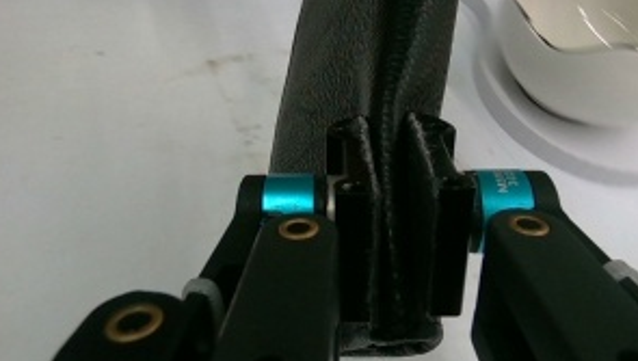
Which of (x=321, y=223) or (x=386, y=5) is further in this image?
(x=386, y=5)

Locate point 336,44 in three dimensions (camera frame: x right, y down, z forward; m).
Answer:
(0.005, -0.034, 0.117)

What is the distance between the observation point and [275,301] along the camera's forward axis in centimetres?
6.0

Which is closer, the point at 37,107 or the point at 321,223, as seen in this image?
the point at 321,223

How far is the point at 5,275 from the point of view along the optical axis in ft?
0.716

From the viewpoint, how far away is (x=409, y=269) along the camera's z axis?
103 mm

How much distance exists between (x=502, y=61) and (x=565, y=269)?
0.303 meters

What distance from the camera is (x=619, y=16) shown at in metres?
0.312

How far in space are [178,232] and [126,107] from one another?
93 millimetres

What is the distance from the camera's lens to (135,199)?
24.8cm

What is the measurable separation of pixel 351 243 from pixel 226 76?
0.242m

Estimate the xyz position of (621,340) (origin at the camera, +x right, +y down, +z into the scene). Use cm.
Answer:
(3.4, 1.8, 5.1)

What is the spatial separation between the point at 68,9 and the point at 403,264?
323 millimetres

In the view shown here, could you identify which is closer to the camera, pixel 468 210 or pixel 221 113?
pixel 468 210

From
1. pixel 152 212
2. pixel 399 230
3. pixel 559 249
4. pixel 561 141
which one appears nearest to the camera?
pixel 559 249

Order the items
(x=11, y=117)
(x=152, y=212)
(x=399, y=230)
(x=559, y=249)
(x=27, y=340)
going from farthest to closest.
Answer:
(x=11, y=117) > (x=152, y=212) > (x=27, y=340) > (x=399, y=230) > (x=559, y=249)

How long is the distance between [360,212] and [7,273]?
0.656ft

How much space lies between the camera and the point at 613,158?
28.9 cm

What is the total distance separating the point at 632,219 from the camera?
0.278 metres

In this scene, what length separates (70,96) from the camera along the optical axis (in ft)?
0.931

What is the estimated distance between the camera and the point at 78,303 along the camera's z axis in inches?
8.43

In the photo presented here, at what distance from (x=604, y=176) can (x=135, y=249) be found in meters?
0.279

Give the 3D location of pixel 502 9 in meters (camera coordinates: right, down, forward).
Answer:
(0.118, -0.110, 0.294)
